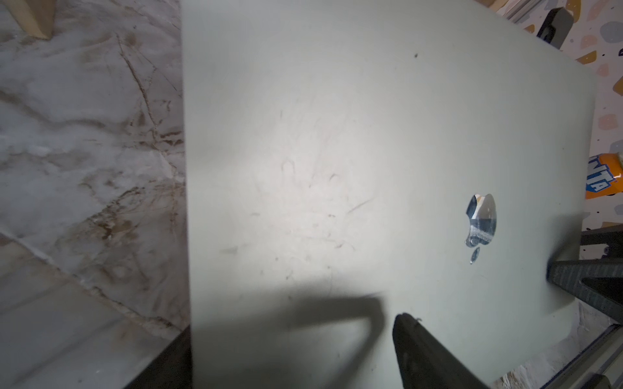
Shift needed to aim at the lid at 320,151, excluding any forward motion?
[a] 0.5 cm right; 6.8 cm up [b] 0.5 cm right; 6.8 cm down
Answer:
a
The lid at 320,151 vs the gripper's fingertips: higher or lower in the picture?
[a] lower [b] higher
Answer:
b
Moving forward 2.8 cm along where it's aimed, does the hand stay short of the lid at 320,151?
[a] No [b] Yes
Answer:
a
